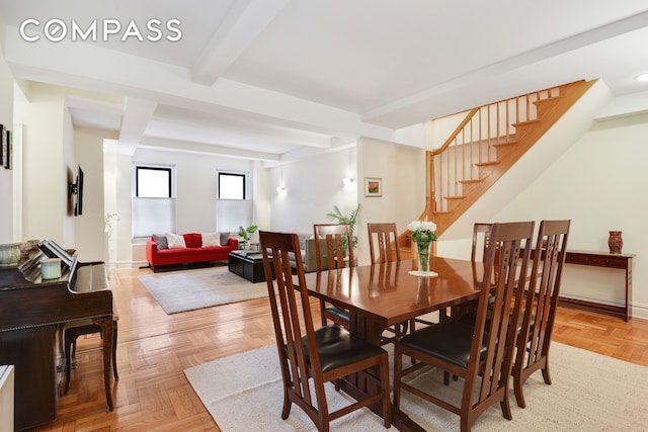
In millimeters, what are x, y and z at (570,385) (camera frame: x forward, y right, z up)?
(2143, 1644, -1134)

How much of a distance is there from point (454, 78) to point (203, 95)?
8.44 feet

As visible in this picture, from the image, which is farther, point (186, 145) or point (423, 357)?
point (186, 145)

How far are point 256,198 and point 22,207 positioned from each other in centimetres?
554

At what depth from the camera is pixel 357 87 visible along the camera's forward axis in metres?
3.59

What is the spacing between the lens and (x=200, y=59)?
281cm

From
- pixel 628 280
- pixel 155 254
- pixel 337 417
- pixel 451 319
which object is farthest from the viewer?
pixel 155 254

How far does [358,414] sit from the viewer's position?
1845 mm

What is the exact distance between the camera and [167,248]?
22.7ft

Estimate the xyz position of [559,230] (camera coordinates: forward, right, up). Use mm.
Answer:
(1853, 1357, -82)

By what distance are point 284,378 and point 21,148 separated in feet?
12.1

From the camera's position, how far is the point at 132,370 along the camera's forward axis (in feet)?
7.86

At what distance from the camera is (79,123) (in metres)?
4.68

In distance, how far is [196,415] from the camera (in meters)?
1.87

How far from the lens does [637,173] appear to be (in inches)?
145

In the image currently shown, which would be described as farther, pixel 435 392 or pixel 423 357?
pixel 435 392

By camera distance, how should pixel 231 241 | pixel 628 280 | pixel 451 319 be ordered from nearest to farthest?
pixel 451 319, pixel 628 280, pixel 231 241

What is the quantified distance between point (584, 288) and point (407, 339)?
3605 millimetres

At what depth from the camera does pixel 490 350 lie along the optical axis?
154 centimetres

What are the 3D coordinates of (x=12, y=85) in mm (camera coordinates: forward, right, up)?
(2430, -2354, 987)

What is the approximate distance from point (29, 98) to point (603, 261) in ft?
21.5

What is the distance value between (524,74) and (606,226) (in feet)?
7.63

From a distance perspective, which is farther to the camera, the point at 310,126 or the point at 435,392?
the point at 310,126
